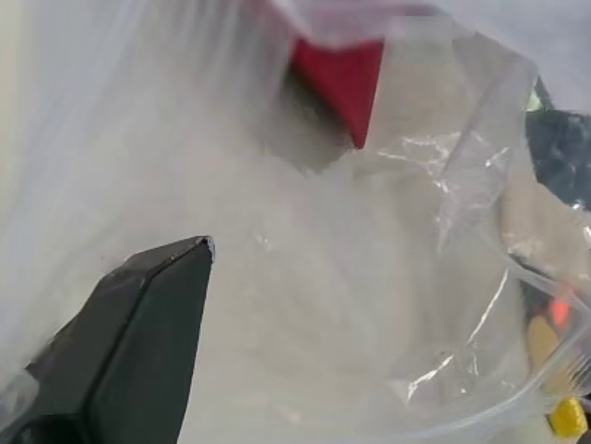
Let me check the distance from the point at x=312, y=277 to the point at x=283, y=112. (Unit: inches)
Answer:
Roughly 2.6 in.
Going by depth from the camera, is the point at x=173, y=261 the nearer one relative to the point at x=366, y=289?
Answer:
yes
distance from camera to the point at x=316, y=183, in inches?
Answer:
9.5 in, roughly.
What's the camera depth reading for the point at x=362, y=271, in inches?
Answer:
Approximately 10.1 in.
